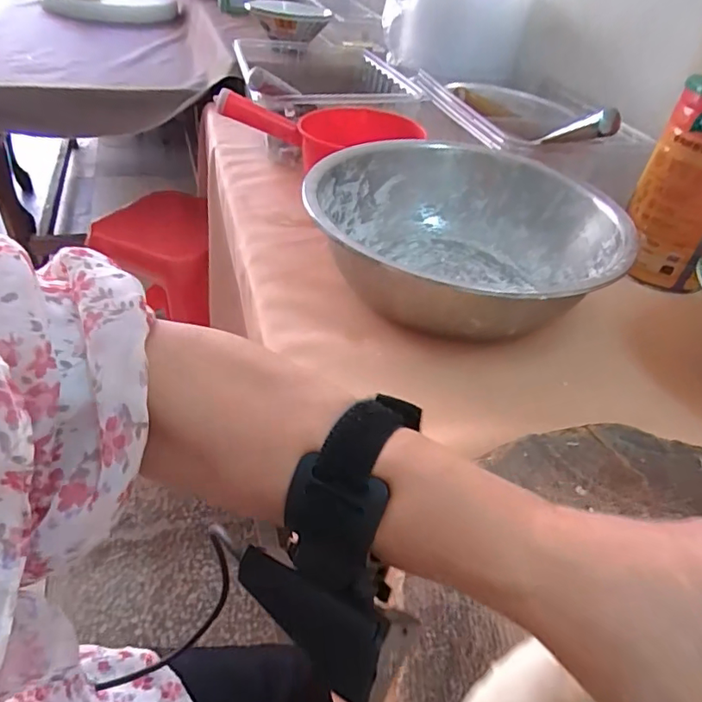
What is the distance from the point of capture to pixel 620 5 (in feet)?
2.936

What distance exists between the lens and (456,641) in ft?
0.914

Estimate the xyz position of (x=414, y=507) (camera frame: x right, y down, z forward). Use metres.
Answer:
(0.022, 0.054, 0.179)

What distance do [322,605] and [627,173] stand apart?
76.8 centimetres

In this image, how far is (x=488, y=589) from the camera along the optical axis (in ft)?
0.532

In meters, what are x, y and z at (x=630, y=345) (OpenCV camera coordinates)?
(0.307, -0.006, 0.572)

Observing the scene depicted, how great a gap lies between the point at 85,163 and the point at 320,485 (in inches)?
108.96

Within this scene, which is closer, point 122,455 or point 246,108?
point 122,455

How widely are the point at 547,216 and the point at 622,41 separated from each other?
0.512m

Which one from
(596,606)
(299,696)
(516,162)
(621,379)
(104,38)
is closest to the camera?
(596,606)

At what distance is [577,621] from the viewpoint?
15.0 cm

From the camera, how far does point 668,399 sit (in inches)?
21.14

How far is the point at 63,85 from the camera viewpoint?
105.1 centimetres

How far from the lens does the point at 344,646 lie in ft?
0.641

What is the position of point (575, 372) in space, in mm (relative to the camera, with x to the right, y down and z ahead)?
(227, 21, 527)

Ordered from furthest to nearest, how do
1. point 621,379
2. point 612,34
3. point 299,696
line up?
1. point 612,34
2. point 621,379
3. point 299,696

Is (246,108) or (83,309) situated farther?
(246,108)

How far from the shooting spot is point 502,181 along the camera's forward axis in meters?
0.686

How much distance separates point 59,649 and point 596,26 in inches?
44.63

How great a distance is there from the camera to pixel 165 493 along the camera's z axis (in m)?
1.181

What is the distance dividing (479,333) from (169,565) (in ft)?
2.836

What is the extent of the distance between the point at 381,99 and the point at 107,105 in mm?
639
